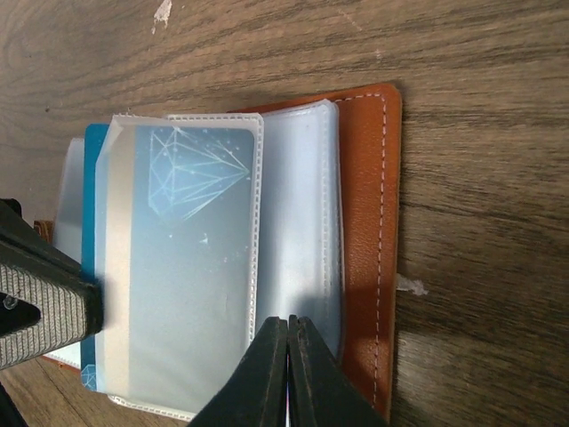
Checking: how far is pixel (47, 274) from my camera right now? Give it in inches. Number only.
4.1

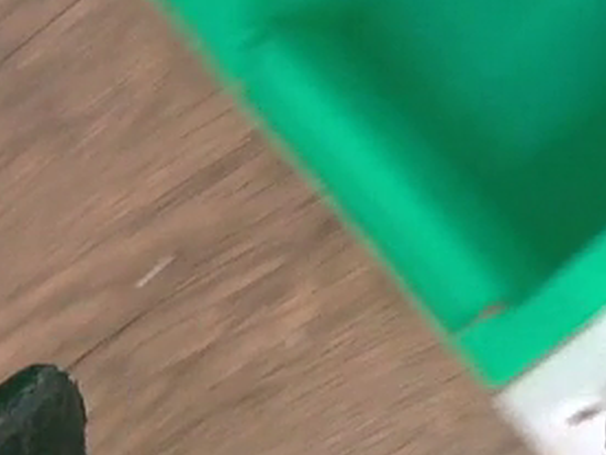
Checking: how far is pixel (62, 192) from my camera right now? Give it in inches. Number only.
12.0

